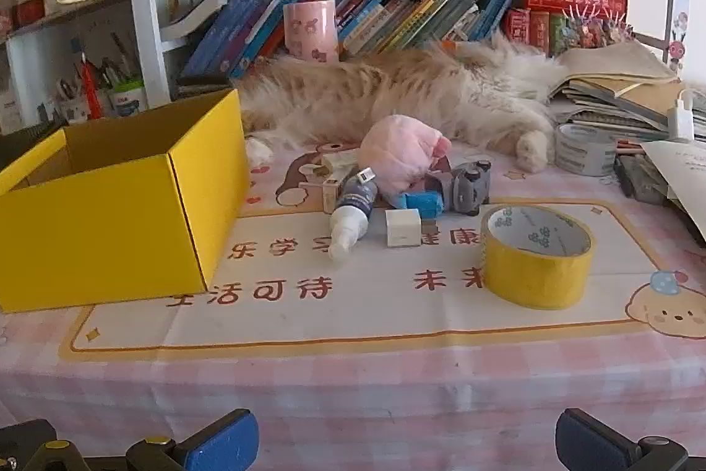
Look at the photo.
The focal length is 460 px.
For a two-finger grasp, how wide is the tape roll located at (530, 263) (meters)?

0.079 m

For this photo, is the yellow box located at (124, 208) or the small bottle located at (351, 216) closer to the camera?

The yellow box

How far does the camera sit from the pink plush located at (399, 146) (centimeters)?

41.6 cm

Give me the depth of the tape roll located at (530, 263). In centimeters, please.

31.0 cm

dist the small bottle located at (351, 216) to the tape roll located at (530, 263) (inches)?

6.1 in

